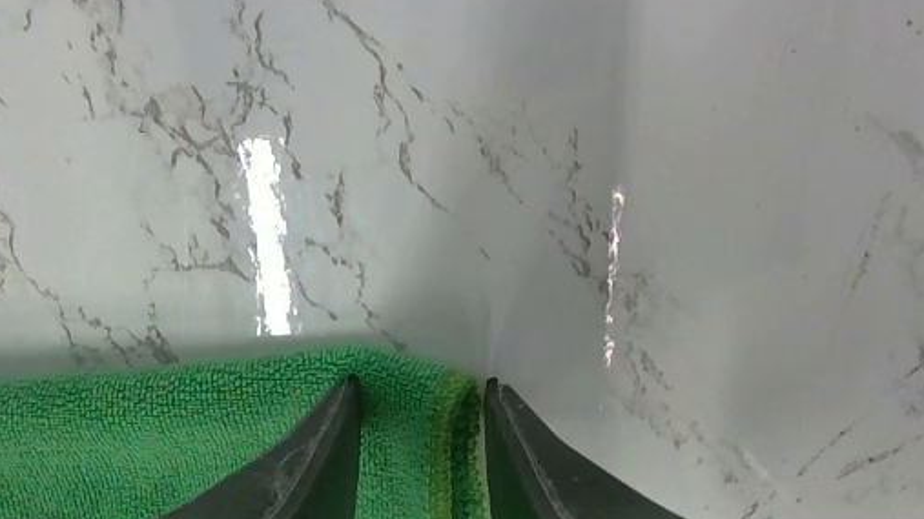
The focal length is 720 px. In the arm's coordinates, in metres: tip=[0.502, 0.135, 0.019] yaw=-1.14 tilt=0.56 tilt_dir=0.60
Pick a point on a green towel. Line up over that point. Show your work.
Green towel: at (86, 456)
Going straight down, the gripper lands at: (419, 401)
Error right in the picture ≈ -0.077 m
Error up in the picture ≈ -0.016 m
Picture right, in the arm's axes = (cos(yaw), sin(yaw)) = (cos(-1.14), sin(-1.14)) = (0.418, -0.909)
Picture up, in the arm's axes = (-sin(yaw), cos(yaw)) = (0.909, 0.418)
Move = error right × picture right + error up × picture up = -0.077 × (0.418, -0.909) + (-0.016) × (0.909, 0.418) = (-0.047, 0.063) m
New position = tip + move = (0.502, 0.135) + (-0.047, 0.063) = (0.455, 0.198) m
Distance to move = √((-0.047)² + 0.063²) = 0.079 m
Lined up to begin with (within 0.02 m)? 0.079 ≥ 0.02, so no
